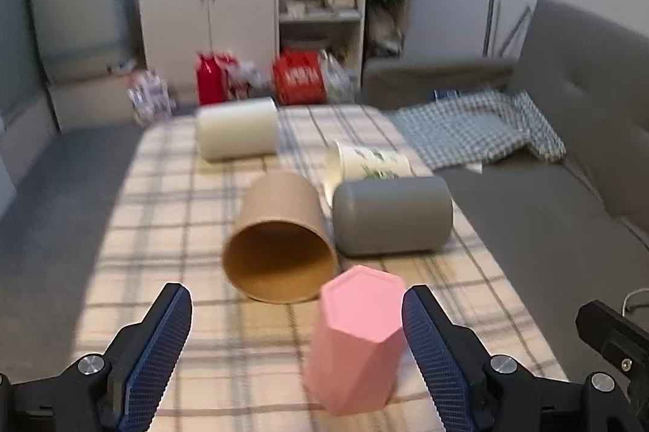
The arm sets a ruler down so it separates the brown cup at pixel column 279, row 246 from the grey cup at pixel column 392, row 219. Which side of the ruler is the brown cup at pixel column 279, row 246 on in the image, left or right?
left

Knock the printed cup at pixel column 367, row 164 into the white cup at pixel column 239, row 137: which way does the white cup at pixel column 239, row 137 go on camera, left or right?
left

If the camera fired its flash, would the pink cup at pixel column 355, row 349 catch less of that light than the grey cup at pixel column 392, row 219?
no

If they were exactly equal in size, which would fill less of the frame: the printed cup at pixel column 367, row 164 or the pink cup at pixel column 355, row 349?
the printed cup

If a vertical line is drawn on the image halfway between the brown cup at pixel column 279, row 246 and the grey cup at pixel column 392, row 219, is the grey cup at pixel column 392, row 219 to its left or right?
right

